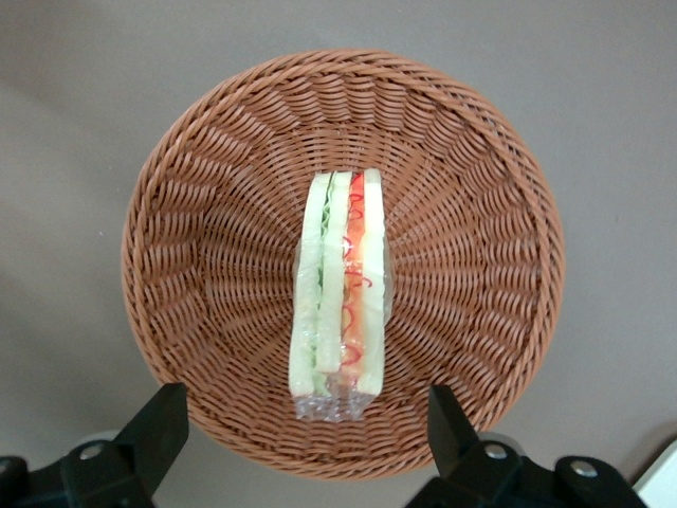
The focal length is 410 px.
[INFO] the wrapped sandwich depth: 22.3 cm.
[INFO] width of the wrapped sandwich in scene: 5.2 cm.
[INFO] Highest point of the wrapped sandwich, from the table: 13.2 cm.
